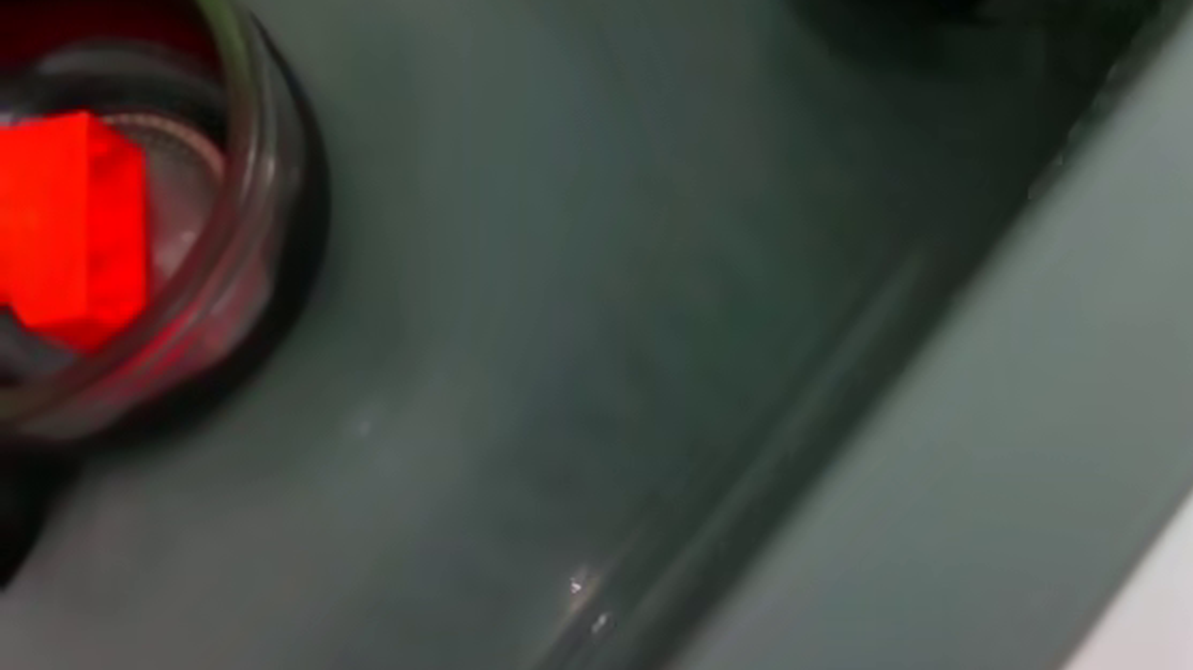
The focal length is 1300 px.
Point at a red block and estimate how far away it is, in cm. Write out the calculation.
Pixel: (73, 180)
Edges: (74, 114), (74, 345)
Span in the image = 345 - 114 = 231 px
True span: about 3.3 cm
Distance from the camera = focal length * true span / span in the image = 1300 * 3.3 / 231 = 18.6 cm
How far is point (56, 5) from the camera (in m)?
0.186
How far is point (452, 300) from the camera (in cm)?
20.2
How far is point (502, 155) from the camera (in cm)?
20.8
